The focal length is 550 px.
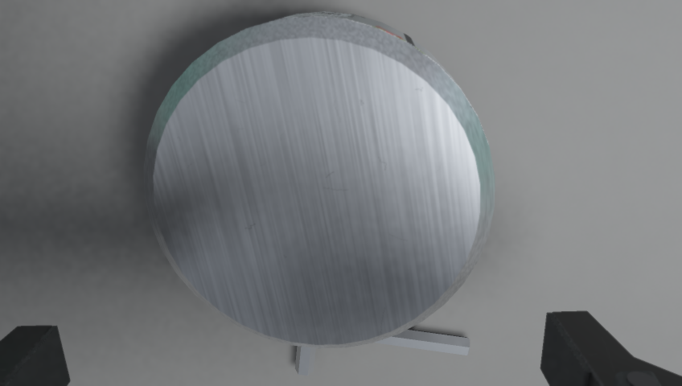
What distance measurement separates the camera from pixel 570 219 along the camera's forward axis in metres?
0.16

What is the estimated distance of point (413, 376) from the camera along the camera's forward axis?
7.28 inches

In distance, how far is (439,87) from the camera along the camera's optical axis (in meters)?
0.12

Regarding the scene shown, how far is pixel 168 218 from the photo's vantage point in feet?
0.43

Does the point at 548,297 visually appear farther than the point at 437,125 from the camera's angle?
Yes

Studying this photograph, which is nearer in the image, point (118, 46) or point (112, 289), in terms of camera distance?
point (118, 46)

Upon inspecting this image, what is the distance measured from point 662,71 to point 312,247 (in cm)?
10.4

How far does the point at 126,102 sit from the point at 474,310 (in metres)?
0.12

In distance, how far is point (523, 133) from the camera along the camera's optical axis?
6.04 inches

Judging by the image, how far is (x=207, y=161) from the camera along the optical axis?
126 mm

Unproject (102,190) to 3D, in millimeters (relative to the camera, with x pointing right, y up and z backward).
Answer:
(-74, 1, -169)

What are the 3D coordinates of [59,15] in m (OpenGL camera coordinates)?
(-0.078, 0.049, -0.152)

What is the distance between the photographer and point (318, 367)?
18.7 cm

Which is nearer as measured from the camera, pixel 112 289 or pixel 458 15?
pixel 458 15

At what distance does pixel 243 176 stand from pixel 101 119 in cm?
6.2

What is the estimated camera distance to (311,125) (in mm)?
121

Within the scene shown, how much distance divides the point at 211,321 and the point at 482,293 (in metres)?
0.09

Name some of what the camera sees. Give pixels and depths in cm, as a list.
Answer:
- can (319, 180): 12.6 cm
- hex key (400, 340): 17.4 cm
